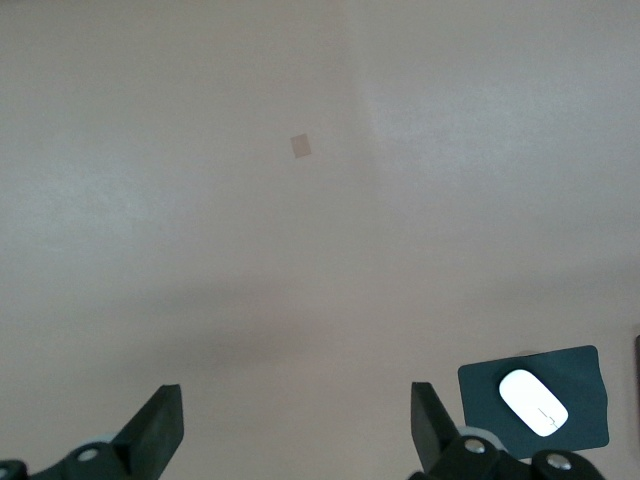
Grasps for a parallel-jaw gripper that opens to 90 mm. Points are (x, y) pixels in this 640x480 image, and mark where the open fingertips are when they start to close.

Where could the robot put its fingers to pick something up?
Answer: [[509, 415], [548, 380]]

